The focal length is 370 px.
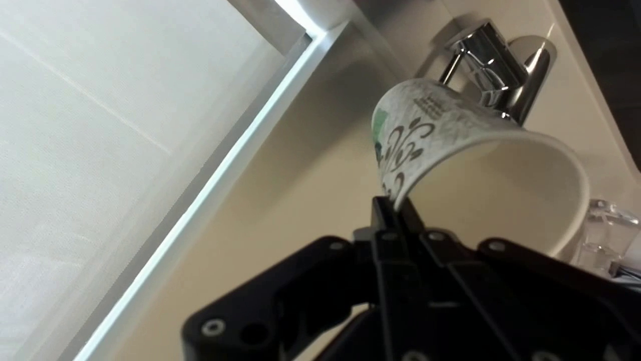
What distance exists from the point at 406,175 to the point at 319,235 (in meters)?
0.250

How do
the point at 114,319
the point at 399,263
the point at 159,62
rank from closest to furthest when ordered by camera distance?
the point at 399,263 < the point at 114,319 < the point at 159,62

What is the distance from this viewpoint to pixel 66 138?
1.164ft

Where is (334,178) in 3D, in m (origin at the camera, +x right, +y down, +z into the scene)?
(0.012, -0.004, 0.398)

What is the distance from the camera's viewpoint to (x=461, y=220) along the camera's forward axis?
202 millimetres

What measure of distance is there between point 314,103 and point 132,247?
0.828 ft

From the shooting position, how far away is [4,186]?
336 mm

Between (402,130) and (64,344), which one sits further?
(64,344)

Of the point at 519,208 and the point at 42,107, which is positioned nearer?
the point at 519,208

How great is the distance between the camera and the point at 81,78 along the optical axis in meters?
0.350

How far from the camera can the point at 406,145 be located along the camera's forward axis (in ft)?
0.548

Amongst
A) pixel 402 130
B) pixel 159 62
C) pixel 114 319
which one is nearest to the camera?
pixel 402 130

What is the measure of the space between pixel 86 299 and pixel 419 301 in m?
0.412

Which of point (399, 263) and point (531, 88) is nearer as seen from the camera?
point (399, 263)

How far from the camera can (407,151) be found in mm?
163

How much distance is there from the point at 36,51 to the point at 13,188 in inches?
4.97

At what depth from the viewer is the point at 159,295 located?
12.50 inches

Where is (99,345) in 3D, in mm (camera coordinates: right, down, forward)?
(-197, 144, 324)

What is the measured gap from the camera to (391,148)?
7.12 inches

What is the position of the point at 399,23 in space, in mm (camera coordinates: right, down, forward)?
(82, -170, 396)

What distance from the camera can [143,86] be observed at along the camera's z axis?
0.375 meters

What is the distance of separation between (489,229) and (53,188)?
1.265 ft

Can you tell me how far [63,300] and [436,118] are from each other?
1.323 feet
